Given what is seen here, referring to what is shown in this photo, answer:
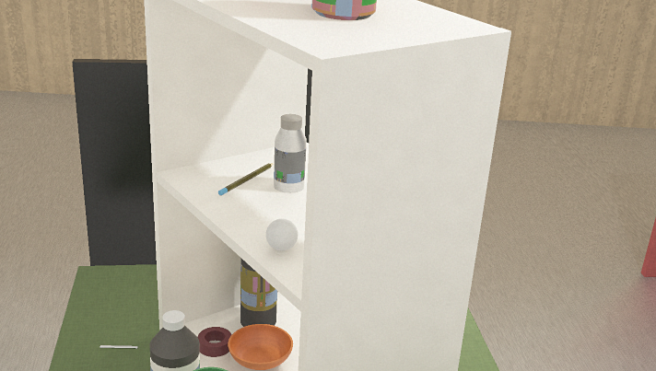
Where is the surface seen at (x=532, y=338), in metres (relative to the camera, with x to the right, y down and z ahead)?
(0.694, 0.520, 2.676)

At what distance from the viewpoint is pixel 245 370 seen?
1.207 m

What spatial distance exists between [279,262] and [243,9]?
0.301m

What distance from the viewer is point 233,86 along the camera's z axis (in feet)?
3.881

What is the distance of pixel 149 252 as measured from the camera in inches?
66.34

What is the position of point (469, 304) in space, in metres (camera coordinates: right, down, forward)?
(0.510, 0.429, 2.842)

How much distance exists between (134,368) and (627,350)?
1952 millimetres

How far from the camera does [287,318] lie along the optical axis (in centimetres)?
133.5

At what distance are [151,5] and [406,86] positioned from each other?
1.363 feet

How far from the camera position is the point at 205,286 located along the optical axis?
1.303m

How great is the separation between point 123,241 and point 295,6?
889mm

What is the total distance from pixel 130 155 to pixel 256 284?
0.482 m

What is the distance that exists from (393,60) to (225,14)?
21.1 centimetres

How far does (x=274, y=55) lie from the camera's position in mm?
1204

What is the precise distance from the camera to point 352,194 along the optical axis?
2.770 ft

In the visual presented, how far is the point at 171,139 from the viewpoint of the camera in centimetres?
115.7

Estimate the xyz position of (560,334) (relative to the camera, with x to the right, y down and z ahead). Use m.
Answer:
(0.800, 0.513, 2.704)

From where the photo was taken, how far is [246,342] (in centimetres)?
125.3
